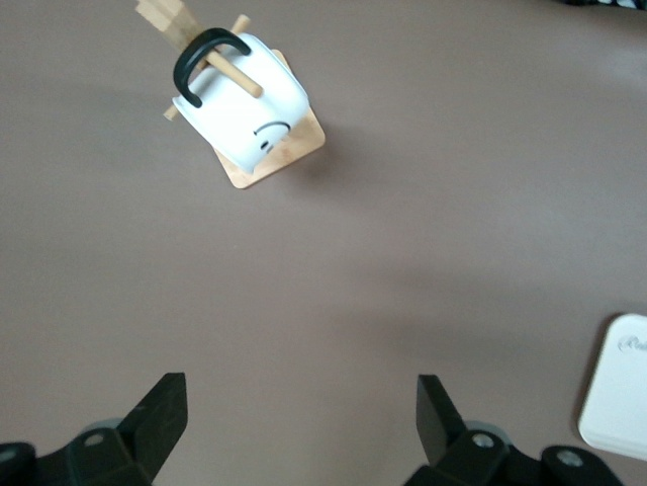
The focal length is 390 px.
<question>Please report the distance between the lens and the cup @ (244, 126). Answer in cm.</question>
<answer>31.5</answer>
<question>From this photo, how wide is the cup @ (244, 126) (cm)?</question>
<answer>9.9</answer>
